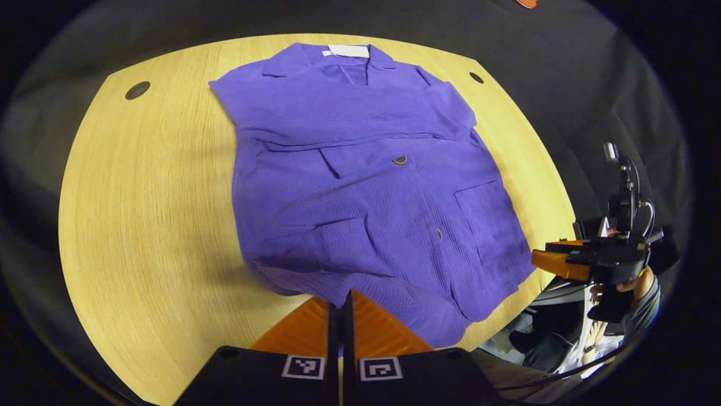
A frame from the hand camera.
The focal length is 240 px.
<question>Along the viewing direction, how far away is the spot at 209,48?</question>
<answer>0.334 m</answer>
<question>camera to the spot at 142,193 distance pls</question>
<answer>0.209 m</answer>
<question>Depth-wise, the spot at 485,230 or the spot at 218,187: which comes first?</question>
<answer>the spot at 218,187</answer>
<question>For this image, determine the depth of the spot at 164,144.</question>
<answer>0.241 m</answer>
